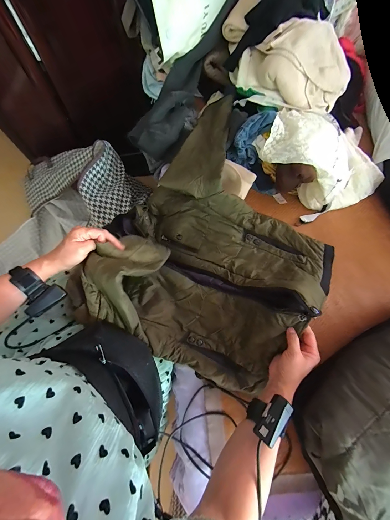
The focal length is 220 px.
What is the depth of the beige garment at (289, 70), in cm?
66.5
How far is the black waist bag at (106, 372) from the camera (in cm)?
42.4
